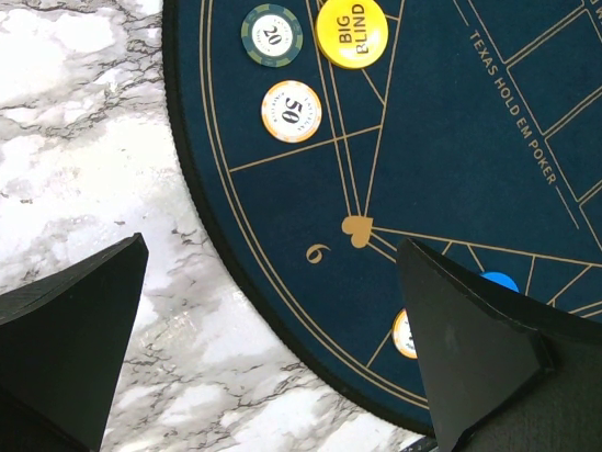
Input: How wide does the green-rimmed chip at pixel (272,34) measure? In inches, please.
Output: It's about 1.5in across.
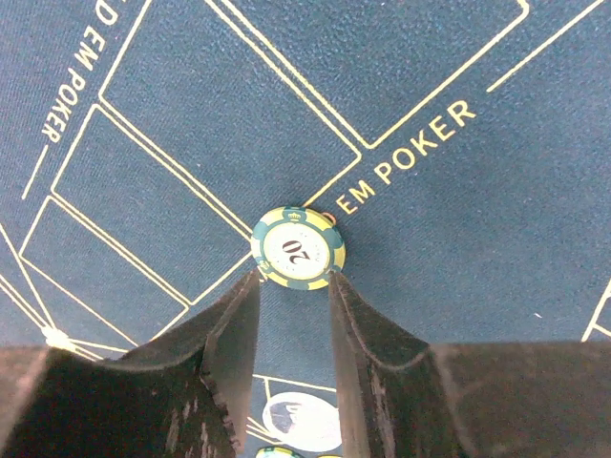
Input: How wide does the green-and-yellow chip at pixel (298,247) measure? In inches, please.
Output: It's about 1.6in across.
